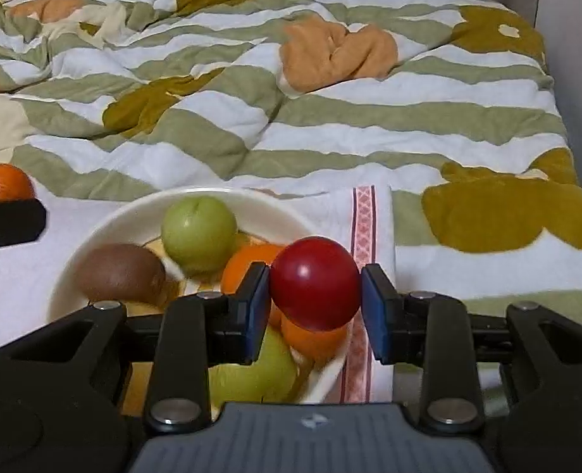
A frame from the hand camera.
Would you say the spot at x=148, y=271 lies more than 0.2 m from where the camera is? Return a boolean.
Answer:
True
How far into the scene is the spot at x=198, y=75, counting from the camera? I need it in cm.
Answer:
I'd say 82 cm.
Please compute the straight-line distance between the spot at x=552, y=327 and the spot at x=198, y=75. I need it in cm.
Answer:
approx 83 cm
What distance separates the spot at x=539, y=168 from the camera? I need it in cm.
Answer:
Approximately 55 cm.
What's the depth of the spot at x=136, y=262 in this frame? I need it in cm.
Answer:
Roughly 29 cm.
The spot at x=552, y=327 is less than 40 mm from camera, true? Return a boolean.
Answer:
False
